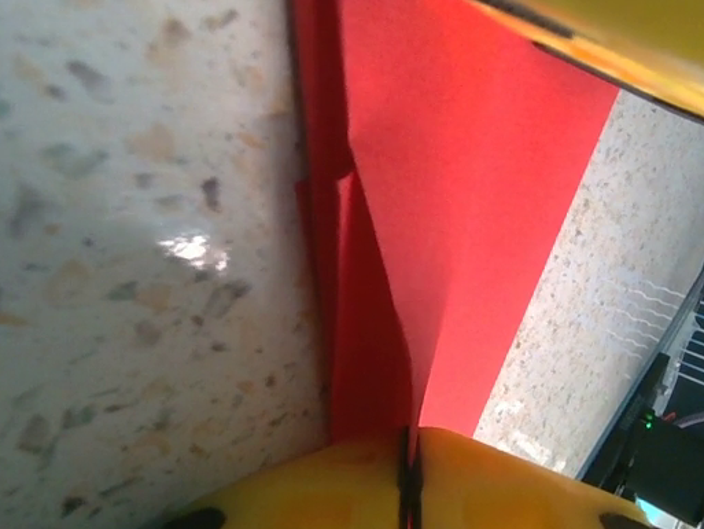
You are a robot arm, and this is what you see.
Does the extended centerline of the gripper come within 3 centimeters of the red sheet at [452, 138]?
no
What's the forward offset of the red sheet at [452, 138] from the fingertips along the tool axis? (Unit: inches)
0.5
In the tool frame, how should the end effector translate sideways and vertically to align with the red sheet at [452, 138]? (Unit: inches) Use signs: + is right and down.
[0.2, -2.1]
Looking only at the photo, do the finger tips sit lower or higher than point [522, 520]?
higher
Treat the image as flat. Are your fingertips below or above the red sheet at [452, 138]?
below
